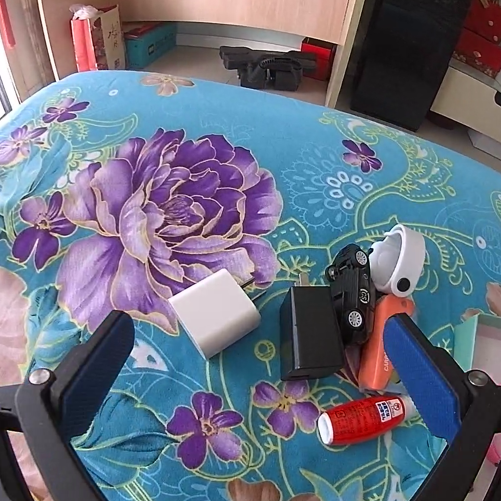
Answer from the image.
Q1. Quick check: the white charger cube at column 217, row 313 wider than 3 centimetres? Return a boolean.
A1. true

